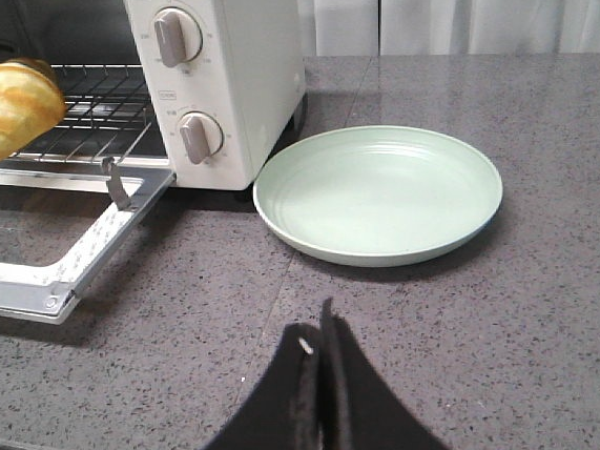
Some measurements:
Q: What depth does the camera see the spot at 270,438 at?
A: About 0.071 metres
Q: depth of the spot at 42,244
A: About 0.430 metres
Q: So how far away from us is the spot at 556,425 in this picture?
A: About 0.263 metres
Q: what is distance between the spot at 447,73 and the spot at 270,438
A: About 0.664 metres
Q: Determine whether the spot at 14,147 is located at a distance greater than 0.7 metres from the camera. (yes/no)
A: No
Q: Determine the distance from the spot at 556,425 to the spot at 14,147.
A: About 0.400 metres
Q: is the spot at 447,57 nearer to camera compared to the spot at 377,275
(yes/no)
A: No
